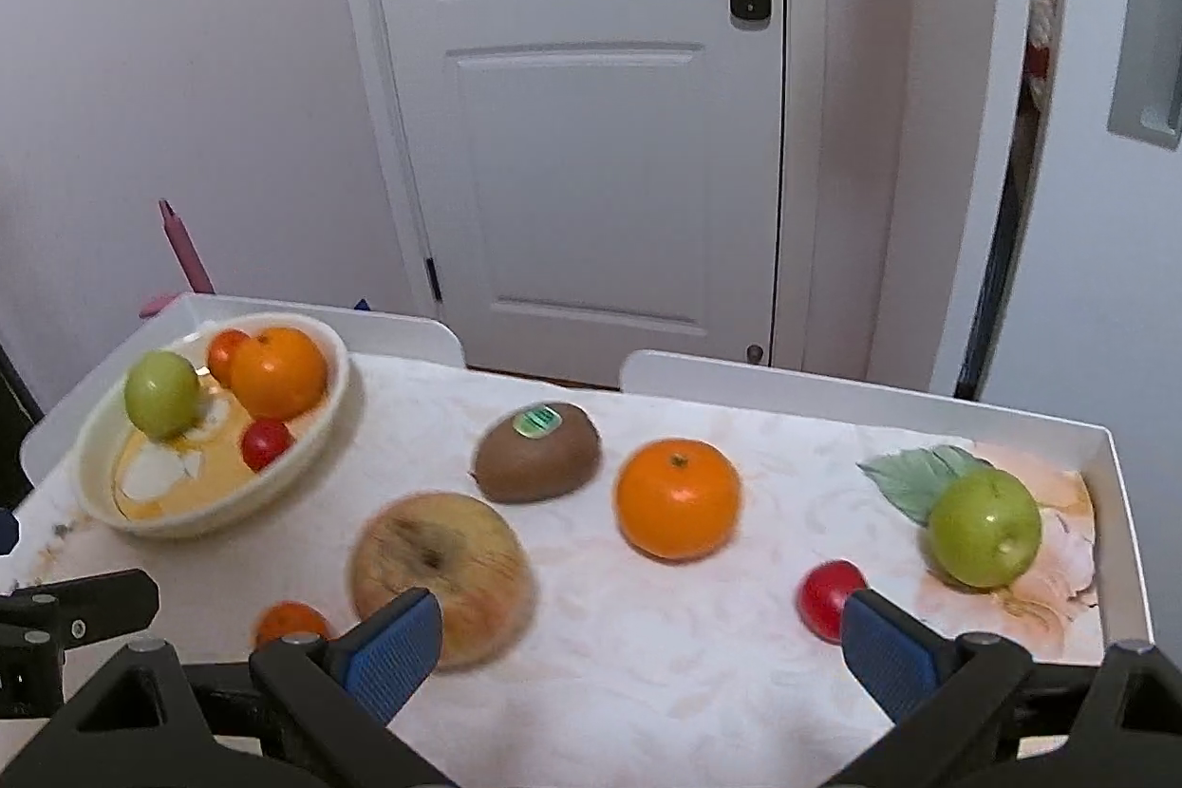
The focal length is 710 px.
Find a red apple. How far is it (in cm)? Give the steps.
Location: (825, 591)
Edge pixels: (811, 630), (845, 560)
Apparent size = √((845 - 811)² + (630 - 560)²) = 78 px
True size ≈ 3.2 cm
Depth = focal length · true size / apparent size = 710 · 3.2 / 78 = 29.1 cm
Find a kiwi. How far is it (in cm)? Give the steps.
Location: (534, 453)
Edge pixels: (472, 466), (599, 439)
Apparent size = √((599 - 472)² + (466 - 439)²) = 130 px
True size ≈ 6.4 cm
Depth = focal length · true size / apparent size = 710 · 6.4 / 130 = 35.0 cm
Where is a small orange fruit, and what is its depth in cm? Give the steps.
Location: (677, 487)
Edge pixels: (614, 492), (739, 508)
Apparent size = √((739 - 614)² + (508 - 492)²) = 126 px
True size ≈ 5.5 cm
Depth = focal length · true size / apparent size = 710 · 5.5 / 126 = 31.0 cm
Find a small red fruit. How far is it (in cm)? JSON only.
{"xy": [266, 440], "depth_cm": 35.3}
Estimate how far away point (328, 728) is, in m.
0.068
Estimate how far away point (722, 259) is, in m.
1.280
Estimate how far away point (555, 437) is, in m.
0.336
